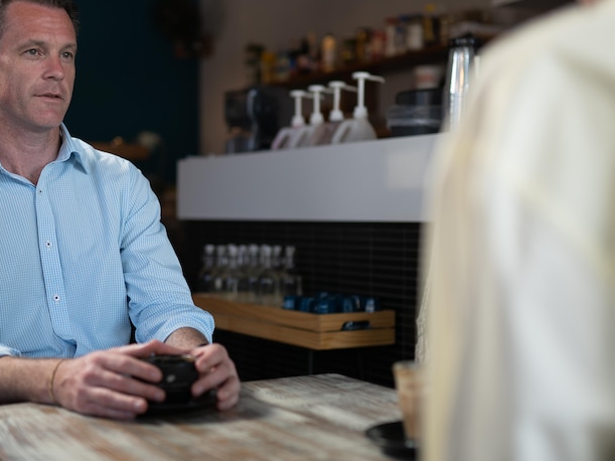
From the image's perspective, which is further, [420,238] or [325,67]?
[325,67]

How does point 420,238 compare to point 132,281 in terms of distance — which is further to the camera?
point 420,238

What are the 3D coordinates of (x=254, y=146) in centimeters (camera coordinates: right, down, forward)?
(-21, -33, 364)

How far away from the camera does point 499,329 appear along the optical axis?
64 centimetres

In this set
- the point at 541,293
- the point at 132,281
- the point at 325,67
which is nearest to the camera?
the point at 541,293

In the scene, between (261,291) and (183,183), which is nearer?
(261,291)

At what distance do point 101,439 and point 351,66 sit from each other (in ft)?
17.3

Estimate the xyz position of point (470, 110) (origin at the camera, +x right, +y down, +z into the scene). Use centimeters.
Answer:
(12, -9, 71)

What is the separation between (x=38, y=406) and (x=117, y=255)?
2.35 feet

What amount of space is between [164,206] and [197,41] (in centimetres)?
358

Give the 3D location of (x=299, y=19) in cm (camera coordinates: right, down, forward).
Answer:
(-6, -161, 714)

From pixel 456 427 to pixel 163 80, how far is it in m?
7.87

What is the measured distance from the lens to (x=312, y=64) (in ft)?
22.0

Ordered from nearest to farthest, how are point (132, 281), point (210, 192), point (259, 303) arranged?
1. point (132, 281)
2. point (259, 303)
3. point (210, 192)

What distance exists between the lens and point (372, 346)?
9.35 ft

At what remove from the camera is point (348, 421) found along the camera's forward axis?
1.27 m

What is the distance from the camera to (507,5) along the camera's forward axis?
4.82m

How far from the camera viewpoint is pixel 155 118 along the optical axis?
8.24 metres

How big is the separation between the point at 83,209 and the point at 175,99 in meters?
6.41

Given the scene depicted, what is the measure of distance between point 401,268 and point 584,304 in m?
2.20

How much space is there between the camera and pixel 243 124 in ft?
12.3

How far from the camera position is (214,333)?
3.61m

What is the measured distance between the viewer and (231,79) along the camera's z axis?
7870 mm
